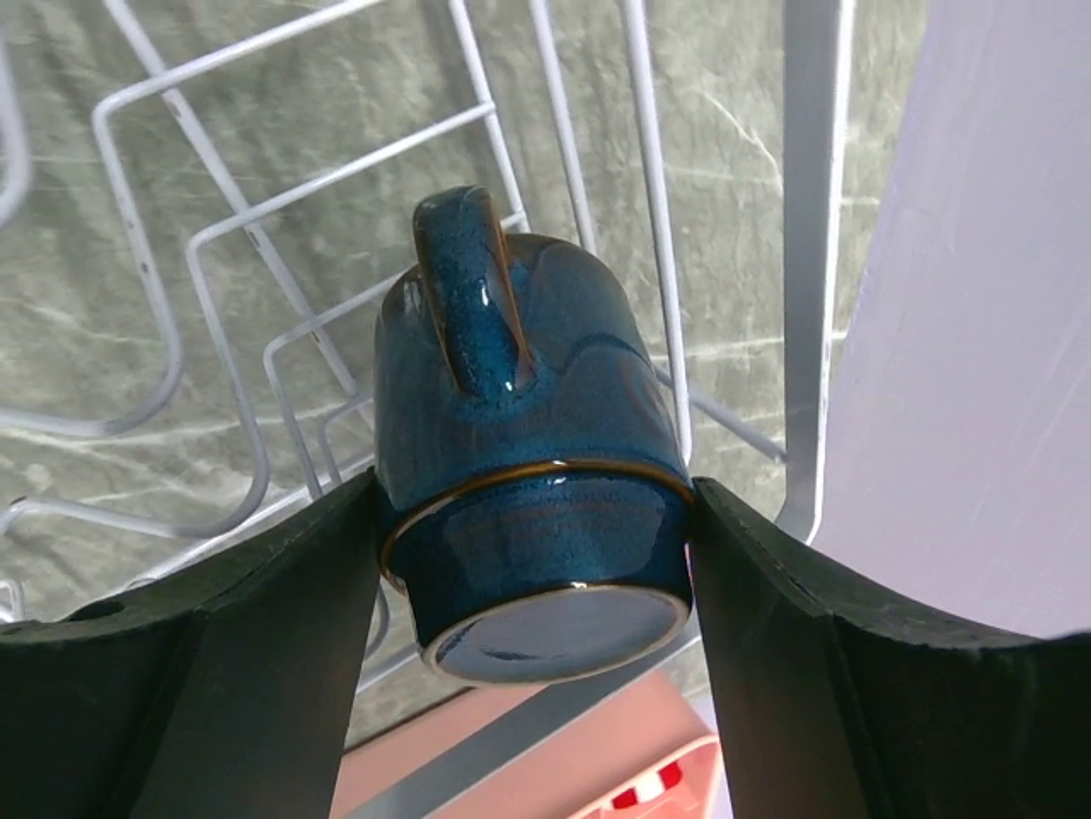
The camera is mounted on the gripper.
**Question:** Before the grasp: does the dark blue mug at (520,429) fit within a 2.6 centimetres grip aperture?
A) Yes
B) No
**Answer:** B

**Question:** What would a ruler say the dark blue mug at (520,429) is, lengthwise?
A) 20.1 centimetres
B) 42.3 centimetres
C) 4.5 centimetres
D) 9.5 centimetres
**Answer:** D

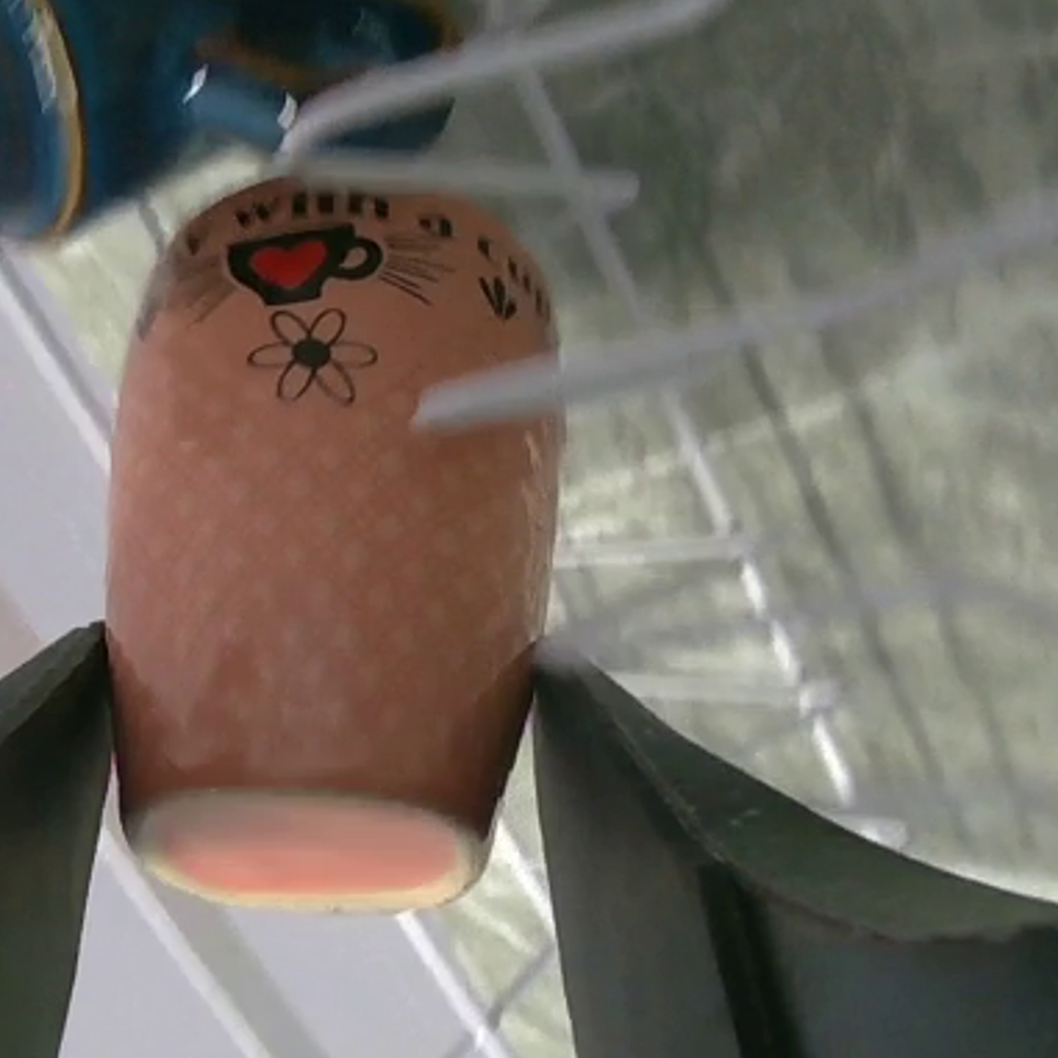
**Question:** Before the grasp: does the pink mug at (337,573) fit within a 4 centimetres grip aperture?
A) Yes
B) No
**Answer:** B

**Question:** What would a ruler say the pink mug at (337,573) is, lengthwise?
A) 4.7 centimetres
B) 8.9 centimetres
C) 2.5 centimetres
D) 16.8 centimetres
**Answer:** B

